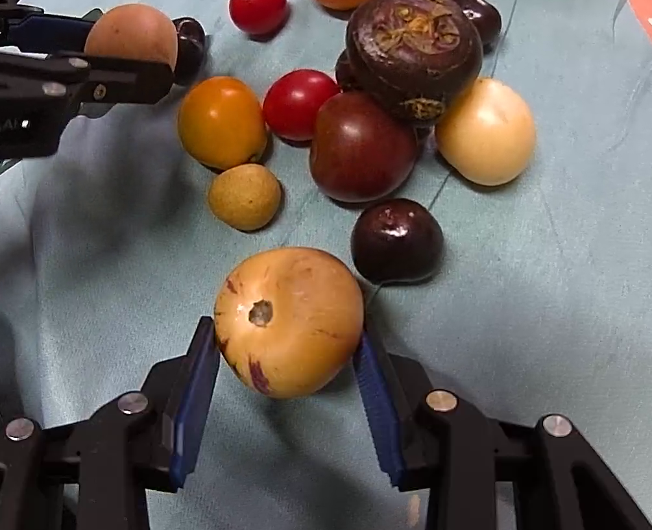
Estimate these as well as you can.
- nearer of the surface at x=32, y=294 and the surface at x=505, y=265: surface at x=505, y=265
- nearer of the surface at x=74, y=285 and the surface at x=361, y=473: surface at x=361, y=473
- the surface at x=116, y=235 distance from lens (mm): 170
